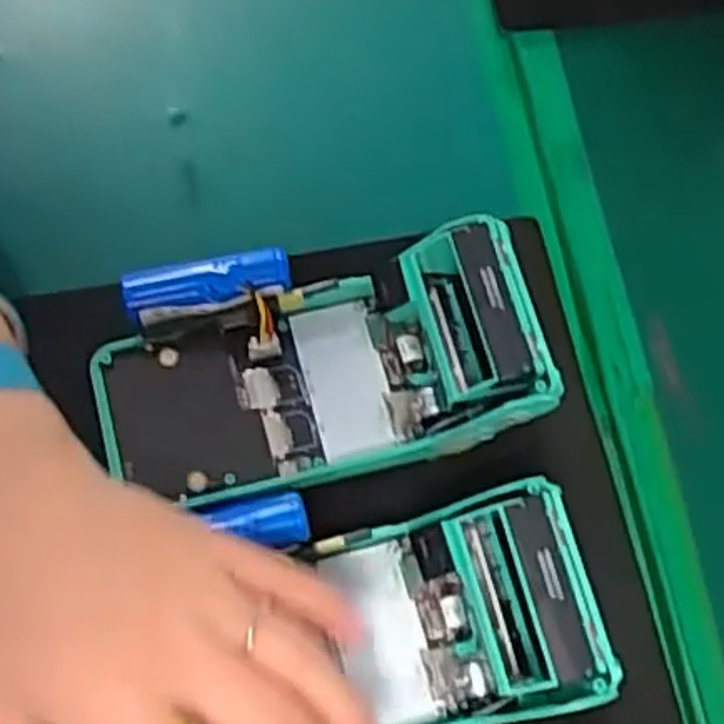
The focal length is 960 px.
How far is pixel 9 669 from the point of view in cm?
28.1

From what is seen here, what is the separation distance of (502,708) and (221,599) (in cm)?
11.1

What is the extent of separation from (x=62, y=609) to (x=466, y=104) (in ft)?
1.29

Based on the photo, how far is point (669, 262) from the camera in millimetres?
515

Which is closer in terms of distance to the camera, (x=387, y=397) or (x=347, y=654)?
(x=347, y=654)

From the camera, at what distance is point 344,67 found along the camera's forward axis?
0.57 m

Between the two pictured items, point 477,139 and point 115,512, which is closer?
point 115,512

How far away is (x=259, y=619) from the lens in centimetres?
29.3

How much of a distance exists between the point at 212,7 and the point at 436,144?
0.15 meters

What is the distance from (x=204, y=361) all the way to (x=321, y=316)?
0.173 ft

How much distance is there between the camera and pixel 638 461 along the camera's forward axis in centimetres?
40.1

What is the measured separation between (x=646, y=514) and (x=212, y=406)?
181 millimetres

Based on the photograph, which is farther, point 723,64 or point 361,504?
point 723,64

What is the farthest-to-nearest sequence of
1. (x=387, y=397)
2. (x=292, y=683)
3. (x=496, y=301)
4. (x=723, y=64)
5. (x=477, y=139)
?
(x=477, y=139), (x=723, y=64), (x=387, y=397), (x=496, y=301), (x=292, y=683)

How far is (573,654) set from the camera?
0.32 meters

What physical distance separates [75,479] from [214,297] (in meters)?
0.10

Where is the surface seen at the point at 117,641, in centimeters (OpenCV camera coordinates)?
(-7.2, 8.2, 27.8)

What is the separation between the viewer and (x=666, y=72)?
468 millimetres

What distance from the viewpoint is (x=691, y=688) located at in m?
0.37

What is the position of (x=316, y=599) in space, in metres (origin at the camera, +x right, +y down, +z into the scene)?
(-0.015, 0.076, 0.306)

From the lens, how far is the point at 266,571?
306 mm

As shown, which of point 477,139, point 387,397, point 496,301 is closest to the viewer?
point 496,301

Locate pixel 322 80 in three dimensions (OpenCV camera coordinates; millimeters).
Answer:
(-23, -167, 571)
